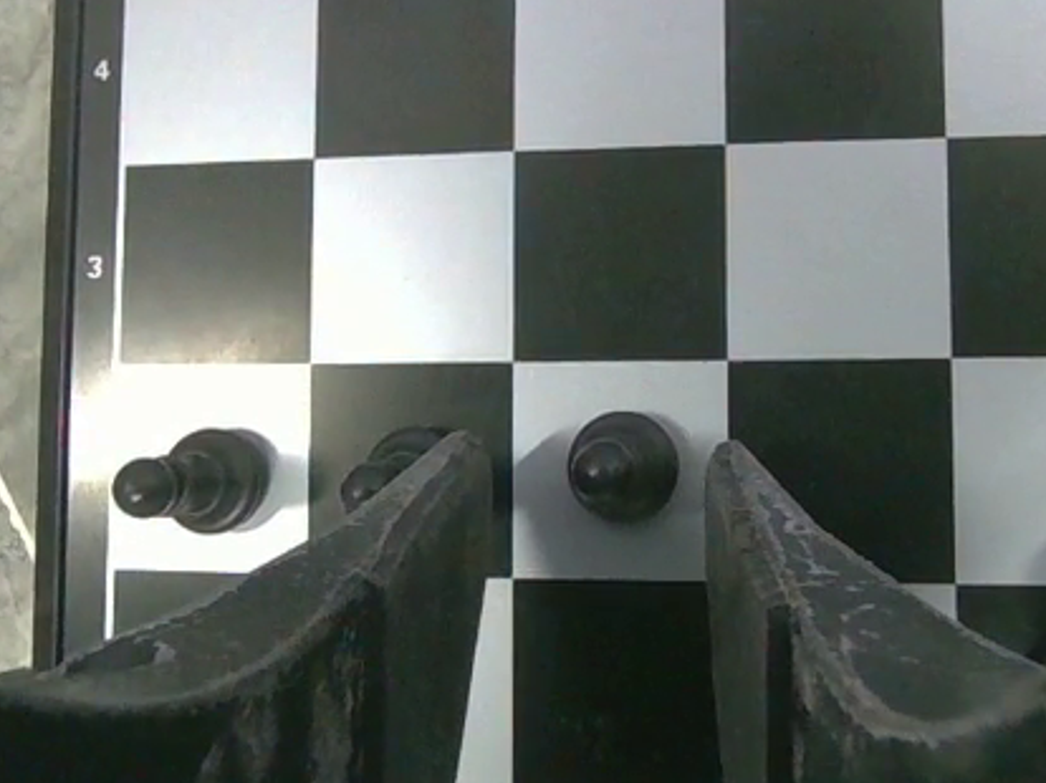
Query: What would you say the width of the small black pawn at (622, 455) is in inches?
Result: 0.6in
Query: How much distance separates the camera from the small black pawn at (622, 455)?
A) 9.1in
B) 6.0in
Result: B)
